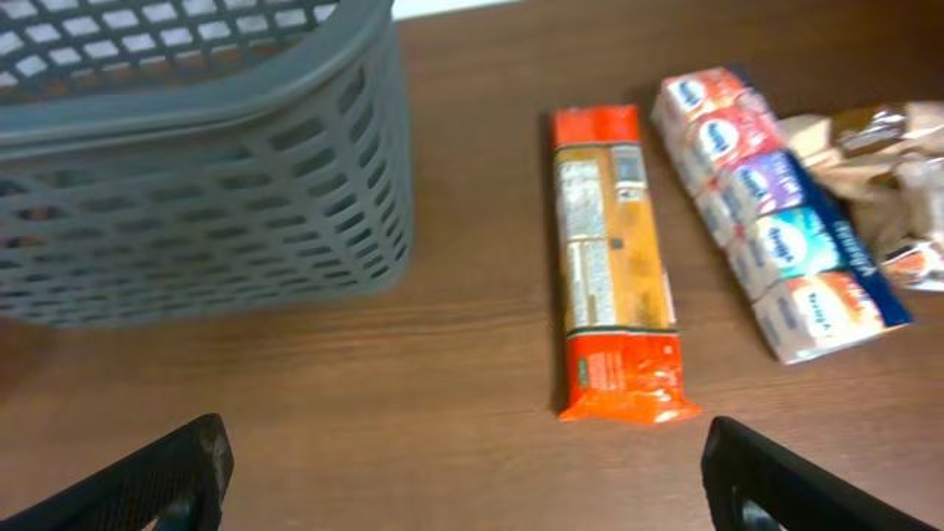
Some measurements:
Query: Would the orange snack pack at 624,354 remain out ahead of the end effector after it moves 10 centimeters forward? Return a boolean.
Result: true
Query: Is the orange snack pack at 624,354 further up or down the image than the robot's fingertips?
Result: up
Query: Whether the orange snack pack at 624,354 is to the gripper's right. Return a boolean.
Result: true
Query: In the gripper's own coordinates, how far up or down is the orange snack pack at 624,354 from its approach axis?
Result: down: 14.0 centimeters
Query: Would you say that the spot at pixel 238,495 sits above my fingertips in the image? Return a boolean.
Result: false
